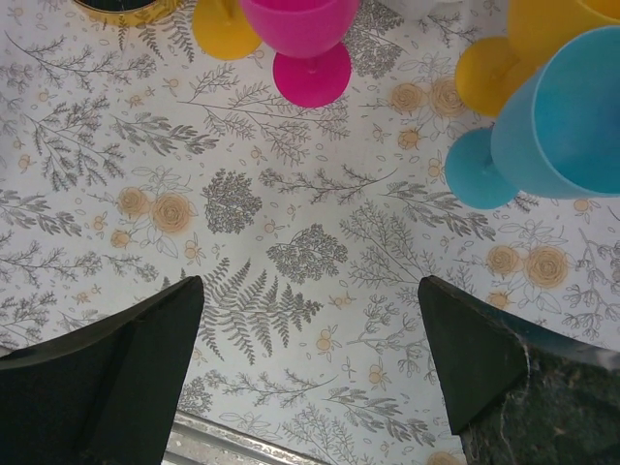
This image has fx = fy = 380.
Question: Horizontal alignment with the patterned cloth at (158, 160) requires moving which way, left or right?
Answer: left

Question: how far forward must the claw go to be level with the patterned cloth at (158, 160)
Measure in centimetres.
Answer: 21.3 cm

